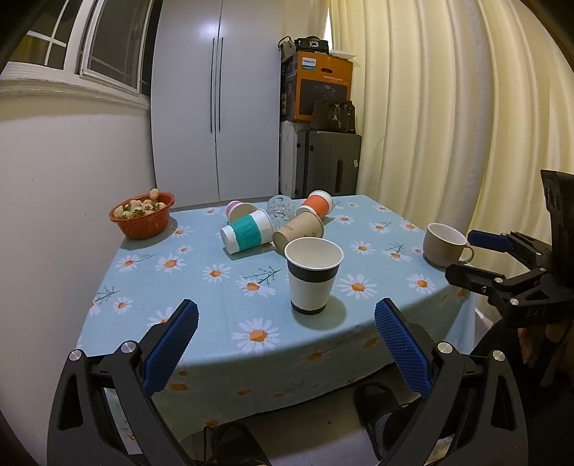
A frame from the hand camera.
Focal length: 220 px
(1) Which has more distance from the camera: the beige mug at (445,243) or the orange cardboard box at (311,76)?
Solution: orange cardboard box
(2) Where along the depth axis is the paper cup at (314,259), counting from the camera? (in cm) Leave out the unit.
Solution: 29.4
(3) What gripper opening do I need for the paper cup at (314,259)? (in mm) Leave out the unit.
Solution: 62
